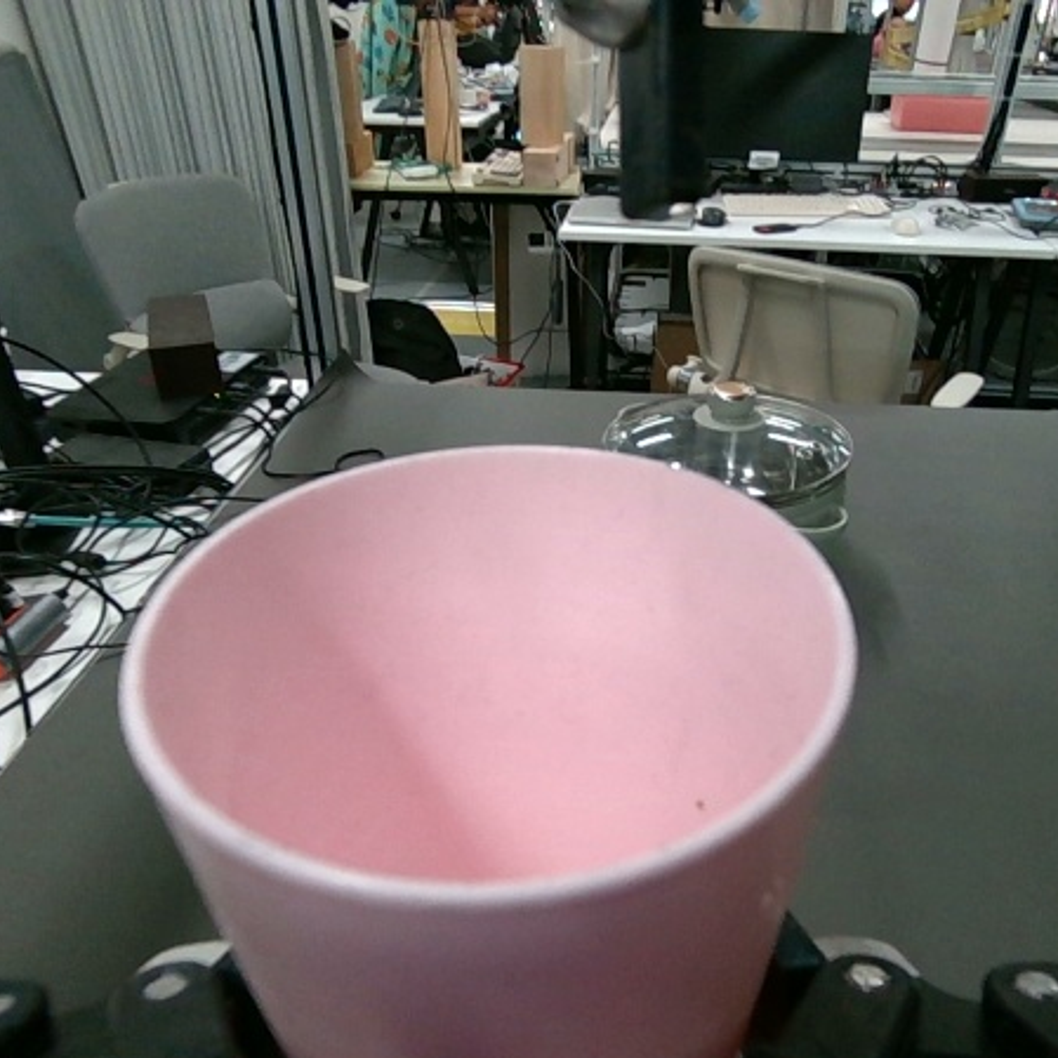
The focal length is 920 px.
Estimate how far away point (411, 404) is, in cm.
129.1
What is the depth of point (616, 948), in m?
0.08
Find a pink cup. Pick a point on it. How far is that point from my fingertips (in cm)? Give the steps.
Where the fingertips would meet: pixel (539, 920), depth ≈ 16.4 cm
Pink cup: pixel (481, 717), depth ≈ 14.9 cm
Ahead = object depth - fingertip depth = 14.9 - 16.4 = -1.5 cm
Right of the fingertips ≈ -0.8 cm
Down from the fingertips ≈ -3.9 cm
Total distance = sqrt(ahead^2 + right^2 + down^2) = sqrt((-1.5)^2 + (-0.8)^2 + (-3.9)^2) = 4.3 cm
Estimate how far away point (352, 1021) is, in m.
0.09
